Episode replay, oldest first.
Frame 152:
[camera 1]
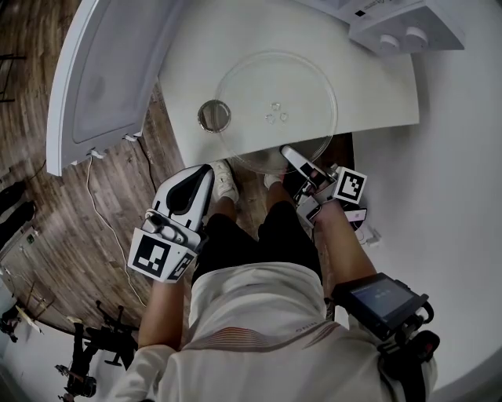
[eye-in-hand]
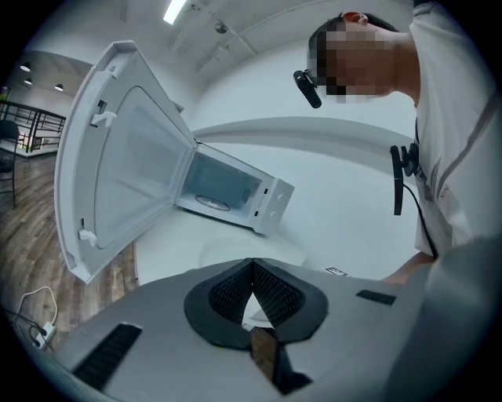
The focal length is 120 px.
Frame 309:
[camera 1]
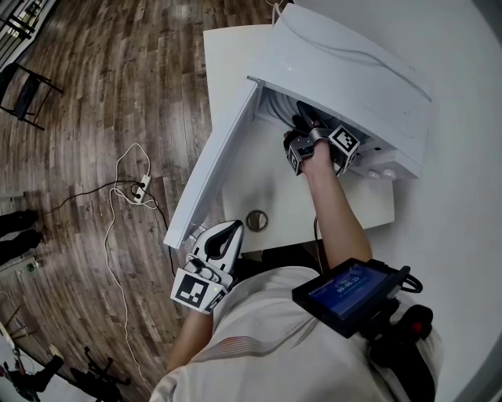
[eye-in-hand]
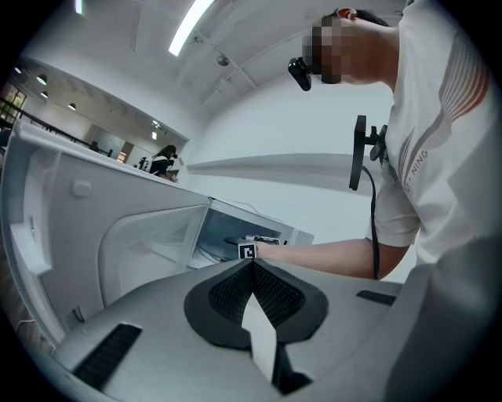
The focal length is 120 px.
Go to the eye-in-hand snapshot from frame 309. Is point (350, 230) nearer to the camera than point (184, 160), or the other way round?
Point (350, 230), I think.
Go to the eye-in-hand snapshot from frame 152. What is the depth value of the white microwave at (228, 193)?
26.0 inches, roughly.
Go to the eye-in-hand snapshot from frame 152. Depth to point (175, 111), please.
It's roughly 6.1 inches from the lens.
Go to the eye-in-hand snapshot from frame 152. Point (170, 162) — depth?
10.1 inches, roughly.
